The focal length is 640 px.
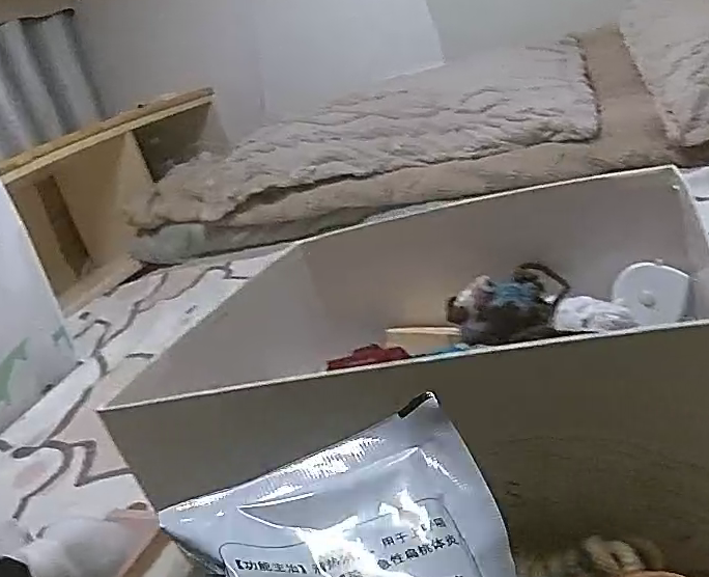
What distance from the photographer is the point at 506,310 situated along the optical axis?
0.355m

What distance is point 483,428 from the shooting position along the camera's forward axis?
0.230 m

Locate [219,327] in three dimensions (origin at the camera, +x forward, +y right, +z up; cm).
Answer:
(42.5, -9.1, -2.4)

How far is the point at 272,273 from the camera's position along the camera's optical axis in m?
0.491

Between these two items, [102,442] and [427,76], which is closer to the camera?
[102,442]

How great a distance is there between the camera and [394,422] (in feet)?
0.451

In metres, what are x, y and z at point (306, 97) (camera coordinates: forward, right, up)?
(1.451, -0.113, 0.451)

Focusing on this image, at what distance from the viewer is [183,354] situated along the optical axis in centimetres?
38.9

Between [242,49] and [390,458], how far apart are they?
1.473 meters

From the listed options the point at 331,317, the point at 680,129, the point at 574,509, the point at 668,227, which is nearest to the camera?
the point at 574,509

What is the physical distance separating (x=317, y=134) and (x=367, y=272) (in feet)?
1.946

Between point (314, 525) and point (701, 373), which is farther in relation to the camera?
point (701, 373)

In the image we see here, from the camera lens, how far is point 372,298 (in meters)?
0.522

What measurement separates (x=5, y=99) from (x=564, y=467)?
4.789 ft

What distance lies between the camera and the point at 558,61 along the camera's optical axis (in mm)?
1051

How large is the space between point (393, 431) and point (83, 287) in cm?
117.6

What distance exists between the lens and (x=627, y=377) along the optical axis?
0.664 feet

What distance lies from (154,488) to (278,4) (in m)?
1.298

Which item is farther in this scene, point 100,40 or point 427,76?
point 100,40

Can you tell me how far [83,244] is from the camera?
137.1cm

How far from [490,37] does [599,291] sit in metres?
0.972

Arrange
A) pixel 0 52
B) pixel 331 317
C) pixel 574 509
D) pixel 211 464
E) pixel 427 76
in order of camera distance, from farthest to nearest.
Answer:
pixel 0 52 → pixel 427 76 → pixel 331 317 → pixel 211 464 → pixel 574 509

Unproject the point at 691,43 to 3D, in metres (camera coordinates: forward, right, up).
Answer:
(0.864, 0.515, 0.417)
